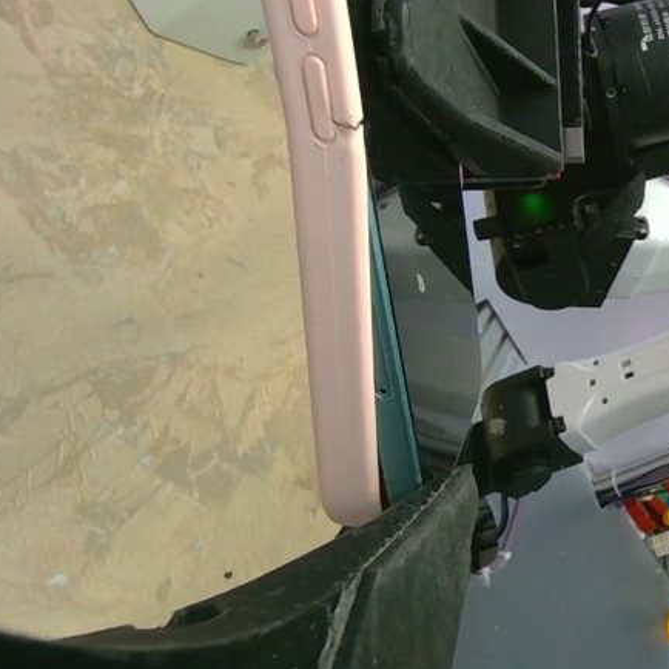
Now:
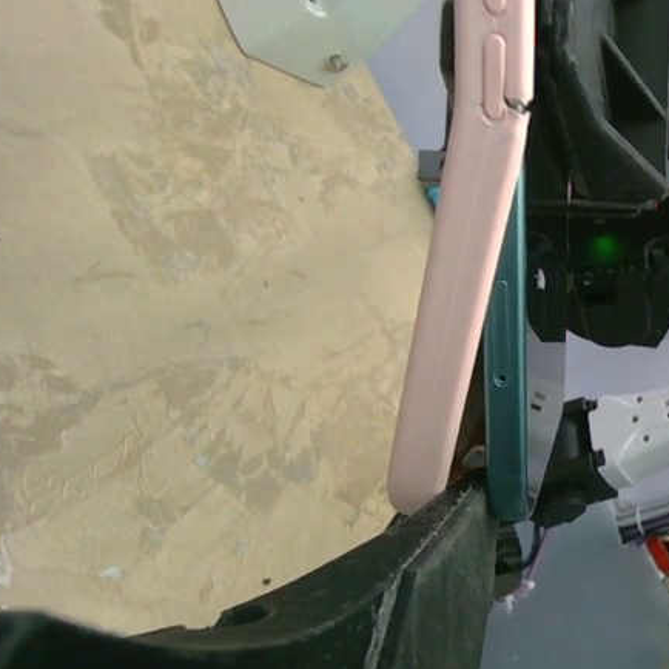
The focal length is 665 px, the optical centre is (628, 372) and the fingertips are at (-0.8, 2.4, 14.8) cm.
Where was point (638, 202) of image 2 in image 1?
[539, 176]
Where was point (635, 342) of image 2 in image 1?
[576, 304]
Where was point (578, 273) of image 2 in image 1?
[507, 237]
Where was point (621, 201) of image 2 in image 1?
[520, 176]
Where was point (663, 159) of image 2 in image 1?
[558, 129]
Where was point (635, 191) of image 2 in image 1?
[530, 168]
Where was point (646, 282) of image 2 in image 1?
[577, 241]
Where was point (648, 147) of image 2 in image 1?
[541, 117]
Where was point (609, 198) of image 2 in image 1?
[506, 174]
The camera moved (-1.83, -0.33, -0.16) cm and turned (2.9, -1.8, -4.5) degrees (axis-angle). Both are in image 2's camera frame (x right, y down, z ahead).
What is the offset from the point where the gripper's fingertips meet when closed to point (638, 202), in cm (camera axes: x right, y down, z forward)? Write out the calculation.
In image 1: (539, 176)
Lens distortion: small
Corrected for the turn = (539, 176) rotated by (-2.9, 1.8, 4.5) degrees = (575, 207)
Disparity in x = 575 - 638 = -63 px
Pixels from centre = 575 - 628 = -53 px
Depth = (focal length * move right - pixels from centre * move ahead) / disparity = (665 * (-1.83) - (-53) * (-0.16)) / (-63) = (-1216.95 - 8.48) / (-63) = -1225.43 / (-63) = 19.5 cm
Right of the camera = (x - centre x) * depth / focal length = (638 - 628) * 19.5 / 665 = 0.3 cm
Down from the camera = (y - centre y) * depth / focal length = (202 - 372) * 19.5 / 665 = -5.0 cm
Offset = (right, down, depth) - fingertips = (0.3, -5.0, 19.5) - (-0.8, 2.4, 14.8) = (1.1, -7.4, 4.7) cm
Between the fingers? no
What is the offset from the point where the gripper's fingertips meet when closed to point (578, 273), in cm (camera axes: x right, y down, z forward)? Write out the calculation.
In image 1: (507, 237)
Lens distortion: small
Corrected for the turn = (507, 237) rotated by (-2.9, 1.8, 4.5) degrees = (539, 264)
Disparity in x = 539 - 578 = -39 px
Pixels from centre = 539 - 628 = -89 px
Depth = (focal length * move right - pixels from centre * move ahead) / disparity = (665 * (-1.83) - (-89) * (-0.16)) / (-39) = (-1216.95 - 14.24) / (-39) = -1231.19 / (-39) = 31.6 cm
Right of the camera = (x - centre x) * depth / focal length = (578 - 628) * 31.6 / 665 = -2.4 cm
Down from the camera = (y - centre y) * depth / focal length = (273 - 372) * 31.6 / 665 = -4.7 cm
Offset = (right, down, depth) - fingertips = (-2.4, -4.7, 31.6) - (-0.8, 2.4, 14.8) = (-1.6, -7.1, 16.8) cm
Between the fingers? no
